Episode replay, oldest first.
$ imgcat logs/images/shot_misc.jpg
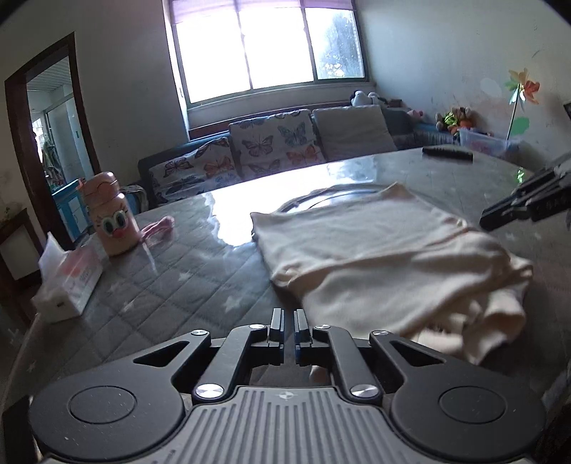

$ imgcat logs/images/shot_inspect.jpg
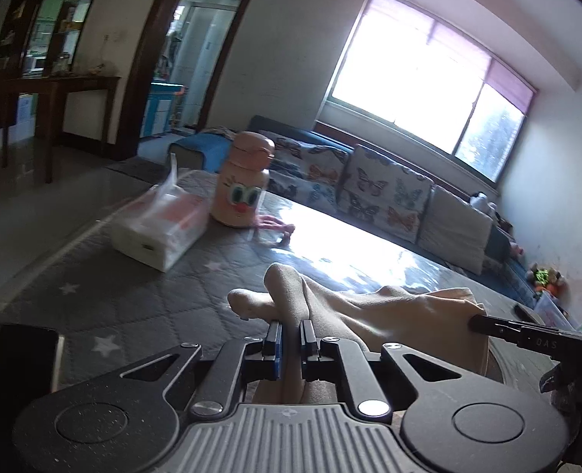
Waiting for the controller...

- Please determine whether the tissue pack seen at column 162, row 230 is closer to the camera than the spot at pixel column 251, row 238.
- Yes.
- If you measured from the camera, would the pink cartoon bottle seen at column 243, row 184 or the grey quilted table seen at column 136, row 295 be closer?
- It's the grey quilted table.
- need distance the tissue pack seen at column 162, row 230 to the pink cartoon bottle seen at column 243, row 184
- Close to 0.168 metres.
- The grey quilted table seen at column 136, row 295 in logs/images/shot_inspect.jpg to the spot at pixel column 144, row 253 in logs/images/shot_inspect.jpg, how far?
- 0.057 metres
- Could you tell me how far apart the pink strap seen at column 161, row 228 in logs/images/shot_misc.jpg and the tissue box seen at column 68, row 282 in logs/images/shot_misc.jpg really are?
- Estimated: 0.222 metres.
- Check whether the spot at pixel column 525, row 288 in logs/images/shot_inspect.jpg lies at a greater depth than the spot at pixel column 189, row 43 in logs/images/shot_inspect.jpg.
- No.
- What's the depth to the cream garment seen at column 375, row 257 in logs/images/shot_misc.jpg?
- That's 0.262 metres.
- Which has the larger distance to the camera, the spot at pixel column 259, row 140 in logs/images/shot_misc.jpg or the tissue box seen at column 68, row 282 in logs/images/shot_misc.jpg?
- My answer is the spot at pixel column 259, row 140 in logs/images/shot_misc.jpg.
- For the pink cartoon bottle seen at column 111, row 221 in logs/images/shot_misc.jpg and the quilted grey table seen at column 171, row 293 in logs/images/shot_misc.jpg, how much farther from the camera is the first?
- 0.087 metres, approximately.
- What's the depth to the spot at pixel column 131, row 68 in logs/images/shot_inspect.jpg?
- It's 1.824 metres away.
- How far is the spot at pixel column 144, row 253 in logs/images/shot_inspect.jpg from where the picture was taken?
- The spot at pixel column 144, row 253 in logs/images/shot_inspect.jpg sits about 0.308 metres away.
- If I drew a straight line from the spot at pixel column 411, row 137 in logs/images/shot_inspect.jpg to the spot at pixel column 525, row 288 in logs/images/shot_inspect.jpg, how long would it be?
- Looks like 1.694 metres.
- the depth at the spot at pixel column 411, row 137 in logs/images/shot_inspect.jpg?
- Roughly 2.446 metres from the viewpoint.
